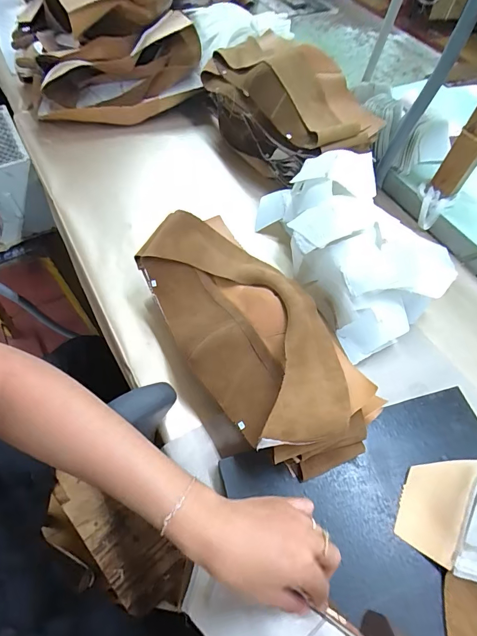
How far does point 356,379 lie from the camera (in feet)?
1.253

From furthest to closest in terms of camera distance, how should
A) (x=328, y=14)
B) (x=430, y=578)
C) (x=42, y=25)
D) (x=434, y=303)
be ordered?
(x=328, y=14) > (x=42, y=25) > (x=434, y=303) > (x=430, y=578)

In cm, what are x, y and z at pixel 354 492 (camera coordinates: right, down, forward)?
(12.0, 18.0, 39.0)

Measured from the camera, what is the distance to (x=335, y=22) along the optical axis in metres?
1.061

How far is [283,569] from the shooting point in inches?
11.08

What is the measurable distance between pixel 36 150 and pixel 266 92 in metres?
0.420

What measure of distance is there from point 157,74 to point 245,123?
21.0cm

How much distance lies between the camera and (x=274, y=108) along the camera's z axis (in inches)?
23.18

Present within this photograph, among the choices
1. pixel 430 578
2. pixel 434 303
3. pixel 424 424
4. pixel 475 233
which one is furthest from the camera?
pixel 475 233

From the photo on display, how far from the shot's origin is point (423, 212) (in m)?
0.614

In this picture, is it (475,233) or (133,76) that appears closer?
(475,233)

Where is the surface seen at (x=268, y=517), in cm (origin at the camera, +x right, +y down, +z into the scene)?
(2.5, 16.4, 31.1)

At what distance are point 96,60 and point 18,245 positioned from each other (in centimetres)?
37.4

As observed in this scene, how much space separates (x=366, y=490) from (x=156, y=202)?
602 mm

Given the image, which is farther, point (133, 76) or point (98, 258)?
point (133, 76)

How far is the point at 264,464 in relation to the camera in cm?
39.9

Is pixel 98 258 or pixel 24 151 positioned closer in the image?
pixel 98 258

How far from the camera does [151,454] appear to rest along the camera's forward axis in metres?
0.316

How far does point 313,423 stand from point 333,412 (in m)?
0.023

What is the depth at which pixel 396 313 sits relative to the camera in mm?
477

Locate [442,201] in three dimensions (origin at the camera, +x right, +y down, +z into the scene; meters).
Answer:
(0.332, -0.189, 0.614)

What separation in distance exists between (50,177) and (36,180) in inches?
1.05

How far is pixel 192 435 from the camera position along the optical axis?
43.2 centimetres
